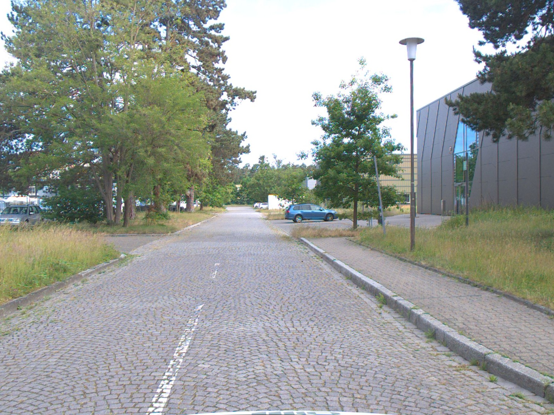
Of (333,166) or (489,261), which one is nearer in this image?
(489,261)

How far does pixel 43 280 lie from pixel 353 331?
670cm

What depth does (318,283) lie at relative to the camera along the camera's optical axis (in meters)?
11.3

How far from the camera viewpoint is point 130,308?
830 centimetres

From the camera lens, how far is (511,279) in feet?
31.0

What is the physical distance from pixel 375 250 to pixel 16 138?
28.5m

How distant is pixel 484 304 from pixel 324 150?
16653 millimetres

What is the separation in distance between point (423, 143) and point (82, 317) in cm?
5000

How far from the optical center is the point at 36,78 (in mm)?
25986

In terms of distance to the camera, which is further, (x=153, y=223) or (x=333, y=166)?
(x=153, y=223)

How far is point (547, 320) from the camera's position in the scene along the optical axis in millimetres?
7008

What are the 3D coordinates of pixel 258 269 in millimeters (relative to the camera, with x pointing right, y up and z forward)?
(-436, -1402, 13207)

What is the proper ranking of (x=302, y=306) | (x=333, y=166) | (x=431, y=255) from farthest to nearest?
(x=333, y=166)
(x=431, y=255)
(x=302, y=306)

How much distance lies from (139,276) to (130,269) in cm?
165

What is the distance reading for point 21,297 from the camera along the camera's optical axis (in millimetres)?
9472

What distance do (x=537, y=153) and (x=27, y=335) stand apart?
32.7m

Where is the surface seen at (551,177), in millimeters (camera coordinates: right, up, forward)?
(15487, 1615, 31845)

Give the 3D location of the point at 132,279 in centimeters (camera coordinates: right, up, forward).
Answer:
(-310, -147, 1191)

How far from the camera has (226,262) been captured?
578 inches

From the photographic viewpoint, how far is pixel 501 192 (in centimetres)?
3805

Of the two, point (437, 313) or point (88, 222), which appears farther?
point (88, 222)

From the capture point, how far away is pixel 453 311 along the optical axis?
25.0 ft

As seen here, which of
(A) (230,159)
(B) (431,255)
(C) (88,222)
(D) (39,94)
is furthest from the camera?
(A) (230,159)
